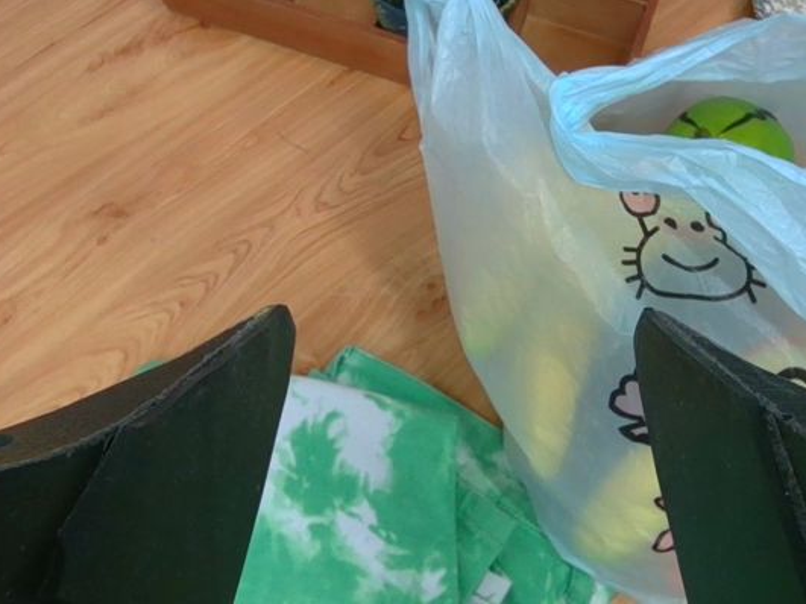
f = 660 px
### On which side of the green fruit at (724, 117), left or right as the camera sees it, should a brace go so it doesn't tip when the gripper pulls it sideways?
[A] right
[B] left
[B] left

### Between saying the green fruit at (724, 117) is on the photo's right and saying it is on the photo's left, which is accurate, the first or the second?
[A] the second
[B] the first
[B] the first

